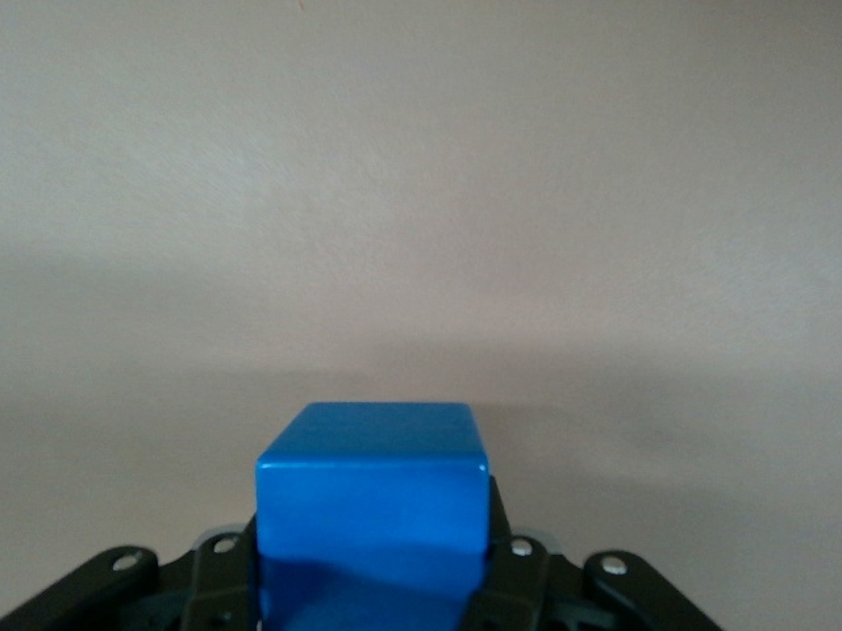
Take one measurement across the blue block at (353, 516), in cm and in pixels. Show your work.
Real size ~ 4.9 cm
Edge pixels: (257, 516), (488, 516)
Apparent size = 488 - 257 = 231 px
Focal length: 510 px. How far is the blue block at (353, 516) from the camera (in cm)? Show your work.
Distance from the camera = focal length * real size / apparent size = 510 * 4.9 / 231 = 10.8 cm
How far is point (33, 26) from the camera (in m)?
0.219
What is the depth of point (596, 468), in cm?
22.0
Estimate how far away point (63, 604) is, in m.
0.094
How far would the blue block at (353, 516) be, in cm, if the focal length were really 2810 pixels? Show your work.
Distance from the camera = focal length * real size / apparent size = 2810 * 4.9 / 231 = 59.6 cm
